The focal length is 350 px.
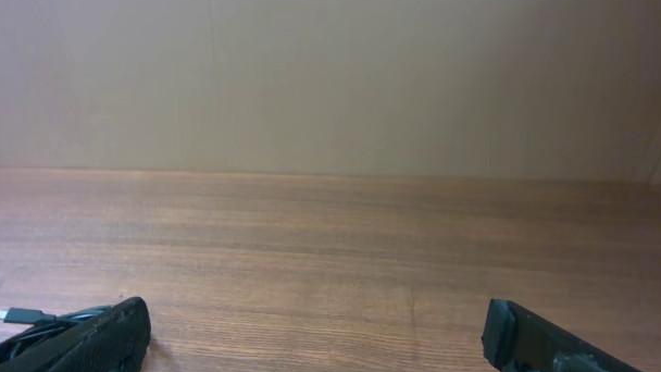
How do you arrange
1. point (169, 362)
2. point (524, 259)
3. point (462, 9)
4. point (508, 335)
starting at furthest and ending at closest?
point (462, 9), point (524, 259), point (169, 362), point (508, 335)

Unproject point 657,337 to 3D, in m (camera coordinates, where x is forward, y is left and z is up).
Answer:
(0.317, -0.291, -0.135)

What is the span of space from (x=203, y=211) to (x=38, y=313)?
0.226 m

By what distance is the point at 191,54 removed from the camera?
21.93 inches

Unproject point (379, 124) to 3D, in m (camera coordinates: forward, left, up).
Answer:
(0.588, -0.082, 0.102)

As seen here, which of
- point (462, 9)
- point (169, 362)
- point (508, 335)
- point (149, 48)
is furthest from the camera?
point (149, 48)

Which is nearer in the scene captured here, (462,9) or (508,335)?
(508,335)

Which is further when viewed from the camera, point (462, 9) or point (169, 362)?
point (462, 9)

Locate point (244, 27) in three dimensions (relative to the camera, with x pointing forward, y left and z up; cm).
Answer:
(53.5, 13.2, 24.1)

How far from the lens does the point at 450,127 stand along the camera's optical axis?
58.3 cm

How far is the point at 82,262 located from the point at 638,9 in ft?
2.617

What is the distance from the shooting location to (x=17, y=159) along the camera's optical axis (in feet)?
2.156

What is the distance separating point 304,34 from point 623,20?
1.486ft

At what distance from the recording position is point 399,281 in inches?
15.00

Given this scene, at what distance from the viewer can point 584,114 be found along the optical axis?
0.560 metres

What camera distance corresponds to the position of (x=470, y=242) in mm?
447

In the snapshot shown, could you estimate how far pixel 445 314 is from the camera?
0.338 metres

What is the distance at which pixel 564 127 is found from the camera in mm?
572

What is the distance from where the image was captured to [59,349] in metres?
0.063

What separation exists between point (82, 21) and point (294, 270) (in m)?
0.519

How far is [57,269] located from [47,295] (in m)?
0.046

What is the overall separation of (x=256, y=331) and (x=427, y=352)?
0.152 m
